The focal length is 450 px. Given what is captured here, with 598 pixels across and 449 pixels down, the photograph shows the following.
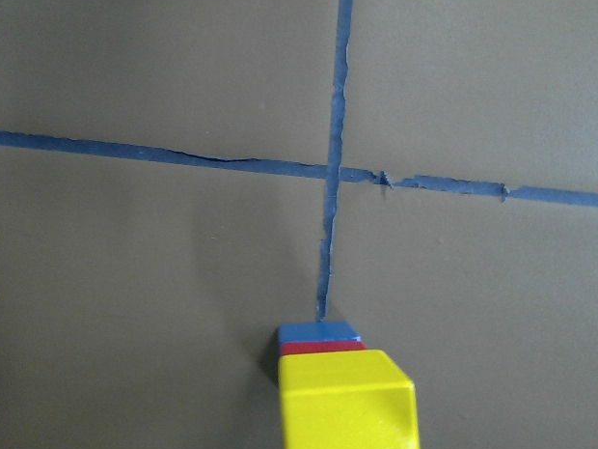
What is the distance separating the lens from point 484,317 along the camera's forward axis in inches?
12.75

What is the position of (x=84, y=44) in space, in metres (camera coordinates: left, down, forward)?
(0.149, -0.125, 0.311)

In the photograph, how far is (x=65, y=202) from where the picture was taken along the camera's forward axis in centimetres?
30.7

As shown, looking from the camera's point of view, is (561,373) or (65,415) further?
(561,373)

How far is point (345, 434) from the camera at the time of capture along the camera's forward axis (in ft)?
0.624

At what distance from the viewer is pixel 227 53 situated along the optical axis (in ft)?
1.039

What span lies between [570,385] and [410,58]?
26.5 cm

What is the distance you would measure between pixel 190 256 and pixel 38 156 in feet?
0.407

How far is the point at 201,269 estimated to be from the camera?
0.312 m

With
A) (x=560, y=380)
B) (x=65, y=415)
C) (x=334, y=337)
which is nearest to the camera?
(x=334, y=337)

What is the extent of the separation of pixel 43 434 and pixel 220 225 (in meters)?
0.185

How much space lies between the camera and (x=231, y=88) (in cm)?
31.6

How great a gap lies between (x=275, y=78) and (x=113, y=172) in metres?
0.131

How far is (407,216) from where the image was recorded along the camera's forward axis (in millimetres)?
322

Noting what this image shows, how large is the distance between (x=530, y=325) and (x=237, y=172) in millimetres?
239

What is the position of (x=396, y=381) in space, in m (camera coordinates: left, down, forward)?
(-0.042, 0.068, 0.194)

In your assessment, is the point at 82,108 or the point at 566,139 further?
the point at 566,139

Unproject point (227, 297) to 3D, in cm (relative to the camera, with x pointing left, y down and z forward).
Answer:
(5.0, 5.1, 31.2)

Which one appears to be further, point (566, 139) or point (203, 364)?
point (566, 139)

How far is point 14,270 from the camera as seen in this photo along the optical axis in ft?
0.996

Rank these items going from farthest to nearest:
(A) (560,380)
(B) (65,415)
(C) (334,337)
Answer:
(A) (560,380) > (B) (65,415) > (C) (334,337)

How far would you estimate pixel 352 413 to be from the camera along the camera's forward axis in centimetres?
19.1

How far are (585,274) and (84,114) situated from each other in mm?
377
